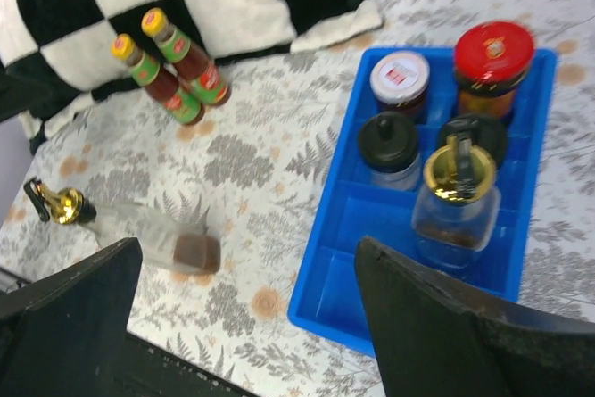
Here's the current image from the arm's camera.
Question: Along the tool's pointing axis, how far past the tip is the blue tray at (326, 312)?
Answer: roughly 10.8 cm

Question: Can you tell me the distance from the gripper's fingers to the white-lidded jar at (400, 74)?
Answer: roughly 36.2 cm

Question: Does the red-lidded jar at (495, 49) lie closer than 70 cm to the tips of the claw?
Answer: yes

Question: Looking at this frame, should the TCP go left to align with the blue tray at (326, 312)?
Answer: no

